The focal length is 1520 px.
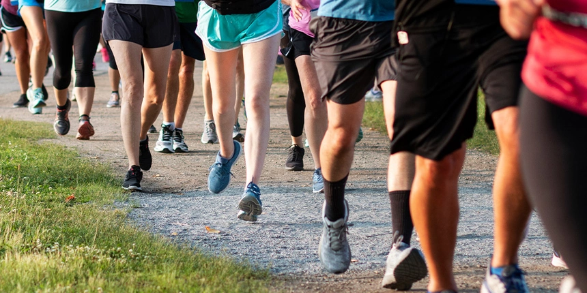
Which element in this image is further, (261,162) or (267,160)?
(267,160)

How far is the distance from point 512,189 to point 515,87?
402 mm

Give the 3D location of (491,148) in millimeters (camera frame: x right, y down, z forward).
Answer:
(1917, 23, 14766)

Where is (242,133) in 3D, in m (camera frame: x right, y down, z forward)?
(-0.60, -0.16, 17.84)

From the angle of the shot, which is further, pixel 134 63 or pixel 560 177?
pixel 134 63

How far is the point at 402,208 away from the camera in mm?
6727

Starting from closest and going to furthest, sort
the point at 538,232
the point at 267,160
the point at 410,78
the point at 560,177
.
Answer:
the point at 560,177 < the point at 410,78 < the point at 538,232 < the point at 267,160

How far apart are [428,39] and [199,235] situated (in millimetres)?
3430

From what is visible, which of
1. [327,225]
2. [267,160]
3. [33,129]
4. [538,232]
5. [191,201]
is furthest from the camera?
[33,129]

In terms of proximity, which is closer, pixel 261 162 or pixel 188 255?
pixel 188 255

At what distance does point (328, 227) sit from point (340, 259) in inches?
10.6

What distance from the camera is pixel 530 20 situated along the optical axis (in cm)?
370

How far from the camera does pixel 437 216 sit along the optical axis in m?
5.48

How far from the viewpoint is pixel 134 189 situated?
432 inches

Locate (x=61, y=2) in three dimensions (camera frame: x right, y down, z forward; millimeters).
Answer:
(-2170, -1352, 14250)

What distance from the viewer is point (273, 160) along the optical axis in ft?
46.2

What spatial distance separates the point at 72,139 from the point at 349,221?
769 cm

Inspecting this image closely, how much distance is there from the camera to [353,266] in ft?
24.3

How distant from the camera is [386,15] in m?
6.98

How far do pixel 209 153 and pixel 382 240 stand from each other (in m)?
6.62

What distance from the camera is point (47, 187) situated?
1060cm

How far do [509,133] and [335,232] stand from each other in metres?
2.18

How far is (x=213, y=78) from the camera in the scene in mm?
9781
